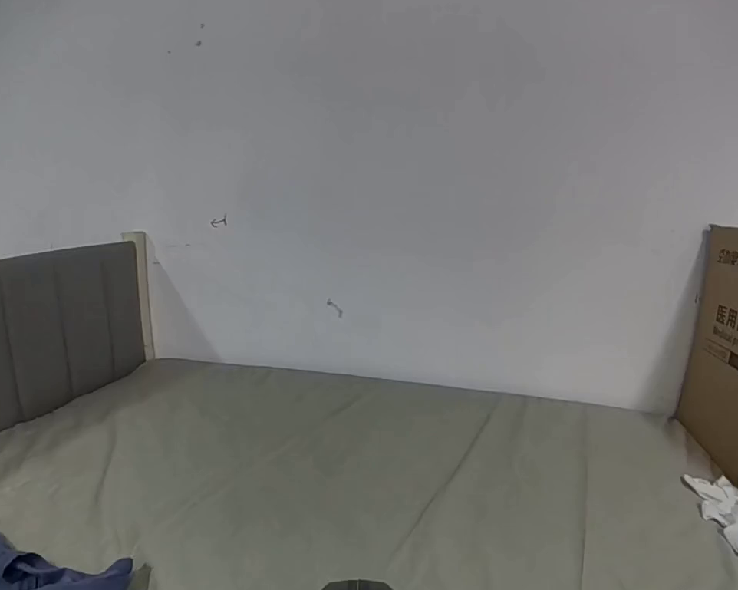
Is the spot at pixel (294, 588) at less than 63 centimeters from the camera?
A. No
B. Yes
B. Yes

